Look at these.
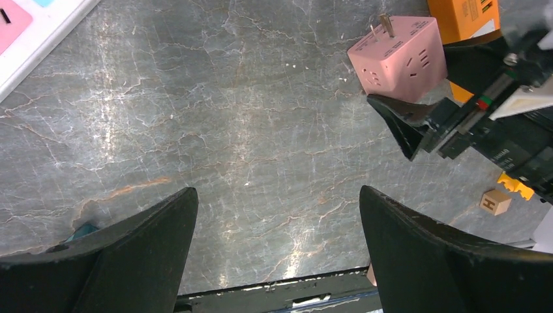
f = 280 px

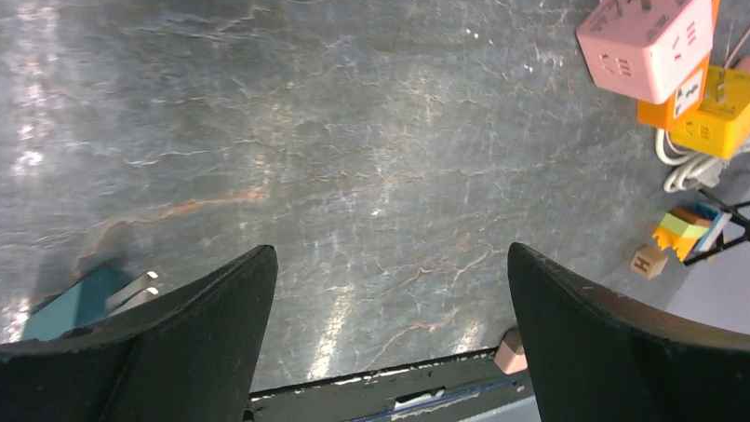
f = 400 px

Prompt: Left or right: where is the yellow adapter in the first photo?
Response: right

